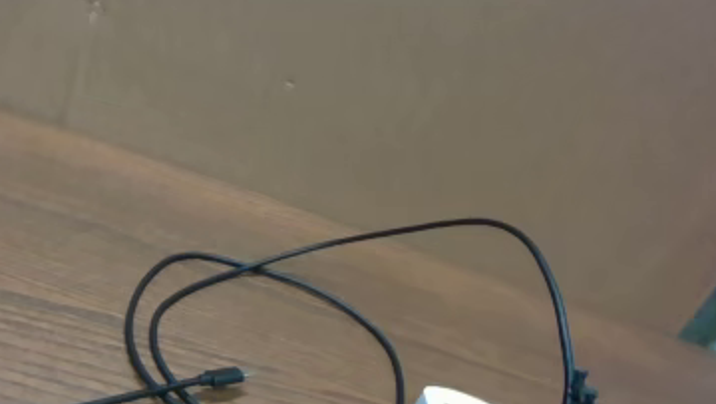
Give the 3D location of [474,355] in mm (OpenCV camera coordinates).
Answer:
(88, 120, 532)

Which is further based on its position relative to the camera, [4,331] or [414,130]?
[414,130]

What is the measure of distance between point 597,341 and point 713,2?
31.5 centimetres

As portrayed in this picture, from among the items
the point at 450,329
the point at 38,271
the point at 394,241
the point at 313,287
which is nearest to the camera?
the point at 38,271

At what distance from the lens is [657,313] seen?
0.731 m

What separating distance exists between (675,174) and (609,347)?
0.176 metres

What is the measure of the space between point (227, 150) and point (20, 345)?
321 mm

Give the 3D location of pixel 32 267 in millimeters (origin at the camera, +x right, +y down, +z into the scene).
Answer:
(-212, 43, 393)

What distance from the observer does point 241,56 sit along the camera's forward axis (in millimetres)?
587

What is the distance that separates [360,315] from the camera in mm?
511

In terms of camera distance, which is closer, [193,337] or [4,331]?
[4,331]

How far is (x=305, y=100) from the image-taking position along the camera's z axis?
609mm

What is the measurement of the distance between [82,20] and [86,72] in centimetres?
4.8

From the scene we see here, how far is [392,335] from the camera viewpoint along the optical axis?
0.507 m

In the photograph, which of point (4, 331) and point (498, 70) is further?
point (498, 70)

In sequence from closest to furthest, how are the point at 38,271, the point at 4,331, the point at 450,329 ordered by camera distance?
1. the point at 4,331
2. the point at 38,271
3. the point at 450,329

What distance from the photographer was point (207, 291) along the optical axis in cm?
45.3

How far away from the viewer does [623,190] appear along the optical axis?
0.672 meters

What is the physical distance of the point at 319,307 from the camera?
49.7 cm

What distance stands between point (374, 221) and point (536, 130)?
173mm

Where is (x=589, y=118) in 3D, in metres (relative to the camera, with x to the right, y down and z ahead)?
(0.209, -0.077, 0.641)

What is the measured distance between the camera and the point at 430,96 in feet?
2.028
